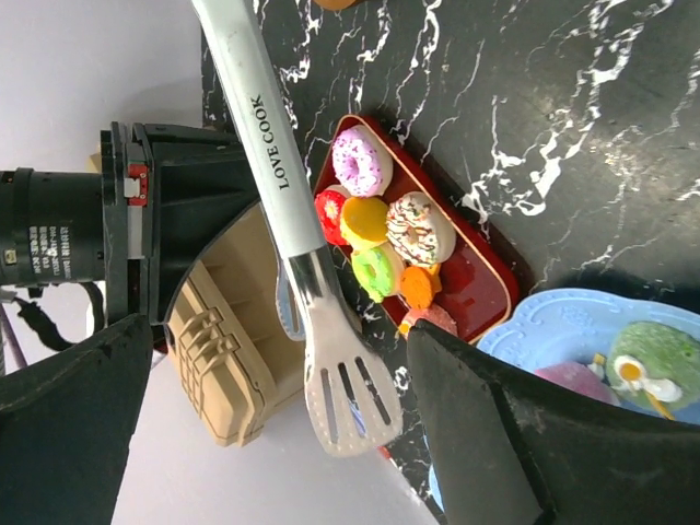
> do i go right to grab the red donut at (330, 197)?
Yep.
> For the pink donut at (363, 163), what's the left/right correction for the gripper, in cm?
Right by 7.5 cm.
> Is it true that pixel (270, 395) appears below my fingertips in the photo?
Yep.
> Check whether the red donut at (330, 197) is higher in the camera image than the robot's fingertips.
Yep.
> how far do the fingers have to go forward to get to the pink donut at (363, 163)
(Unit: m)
0.273 m.
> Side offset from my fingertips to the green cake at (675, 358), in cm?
Right by 23.3 cm.
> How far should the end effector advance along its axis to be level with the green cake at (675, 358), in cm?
5.4 cm.
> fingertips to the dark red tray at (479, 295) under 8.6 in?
Nope.
